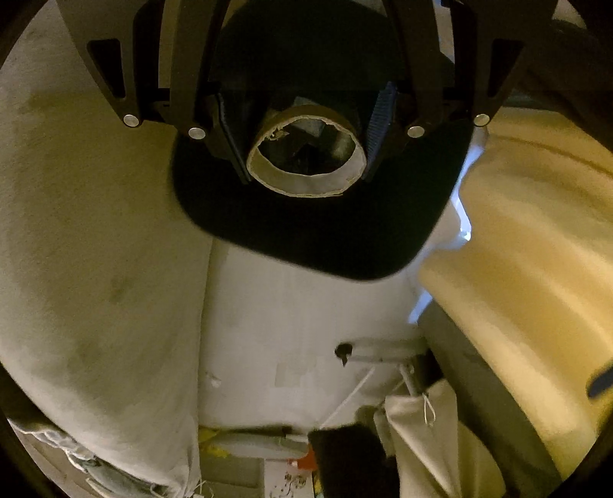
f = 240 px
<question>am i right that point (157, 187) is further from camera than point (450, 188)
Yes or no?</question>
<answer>No</answer>
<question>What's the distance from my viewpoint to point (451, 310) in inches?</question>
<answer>Around 17.2 inches</answer>
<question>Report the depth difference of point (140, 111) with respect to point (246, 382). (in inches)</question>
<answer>Around -23.7 inches</answer>
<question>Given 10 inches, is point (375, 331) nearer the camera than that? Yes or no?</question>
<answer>No</answer>
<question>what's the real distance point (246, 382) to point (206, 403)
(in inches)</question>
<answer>Around 11.4 inches</answer>
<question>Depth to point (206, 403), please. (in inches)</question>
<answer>Around 28.2 inches</answer>
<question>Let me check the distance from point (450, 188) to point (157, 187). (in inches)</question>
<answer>Around 9.1 inches</answer>
